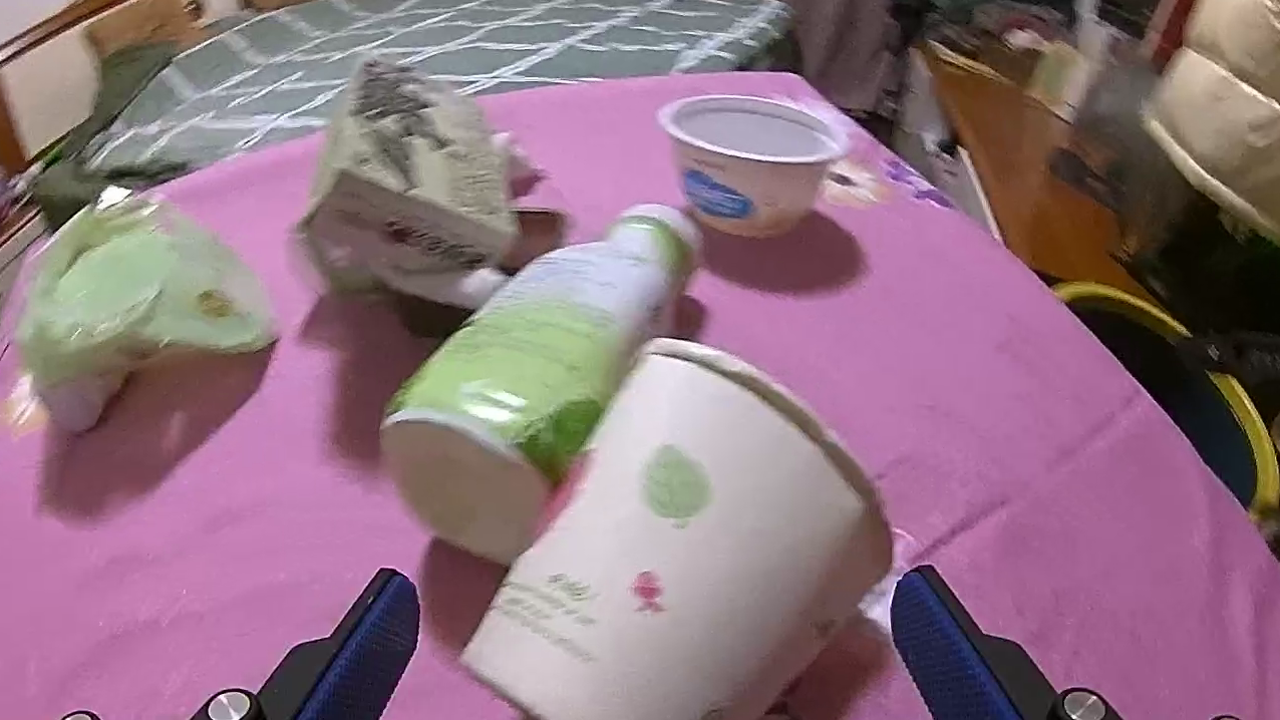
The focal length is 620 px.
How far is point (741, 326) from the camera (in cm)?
25.2
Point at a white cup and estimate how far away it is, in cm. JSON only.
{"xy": [711, 541], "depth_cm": 11.2}
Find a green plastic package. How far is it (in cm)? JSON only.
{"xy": [131, 283], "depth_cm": 19.5}
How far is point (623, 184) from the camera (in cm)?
33.3
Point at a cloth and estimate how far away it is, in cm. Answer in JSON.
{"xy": [137, 568], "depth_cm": 15.7}
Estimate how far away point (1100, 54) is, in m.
1.137
